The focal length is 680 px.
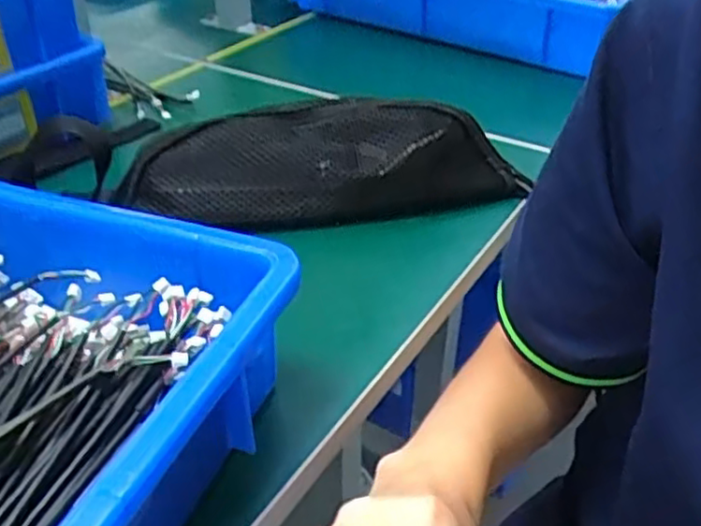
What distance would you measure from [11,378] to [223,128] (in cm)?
24.1

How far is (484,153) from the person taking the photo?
48.2 cm

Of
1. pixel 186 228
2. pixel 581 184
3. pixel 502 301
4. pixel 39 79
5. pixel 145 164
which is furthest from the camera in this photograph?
pixel 39 79

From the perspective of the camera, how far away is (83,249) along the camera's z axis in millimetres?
351

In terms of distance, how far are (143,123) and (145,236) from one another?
324 millimetres

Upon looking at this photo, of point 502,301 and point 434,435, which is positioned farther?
point 502,301

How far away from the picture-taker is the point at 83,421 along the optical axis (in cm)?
25.3

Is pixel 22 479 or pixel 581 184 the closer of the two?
pixel 22 479

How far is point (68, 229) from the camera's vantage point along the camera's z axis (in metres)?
0.350

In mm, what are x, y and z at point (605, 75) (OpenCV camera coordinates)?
(103, -76, 273)

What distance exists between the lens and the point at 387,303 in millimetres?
403

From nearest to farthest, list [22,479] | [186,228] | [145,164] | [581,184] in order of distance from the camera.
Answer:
[22,479] → [581,184] → [186,228] → [145,164]

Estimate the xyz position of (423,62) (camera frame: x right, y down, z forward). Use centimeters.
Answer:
(8.1, -22.2, 74.9)

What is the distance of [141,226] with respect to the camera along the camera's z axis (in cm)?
33.8

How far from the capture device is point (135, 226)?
0.340 meters

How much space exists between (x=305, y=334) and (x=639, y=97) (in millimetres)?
211

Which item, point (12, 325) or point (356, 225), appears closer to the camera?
point (12, 325)

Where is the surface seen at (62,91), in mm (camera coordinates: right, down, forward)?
(-241, -144, 565)

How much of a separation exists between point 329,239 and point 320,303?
2.59 inches

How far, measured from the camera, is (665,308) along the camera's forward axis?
26.3cm

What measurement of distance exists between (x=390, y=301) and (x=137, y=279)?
0.146 m

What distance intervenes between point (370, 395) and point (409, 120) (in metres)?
0.209

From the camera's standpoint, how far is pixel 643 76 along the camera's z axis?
25.5 centimetres
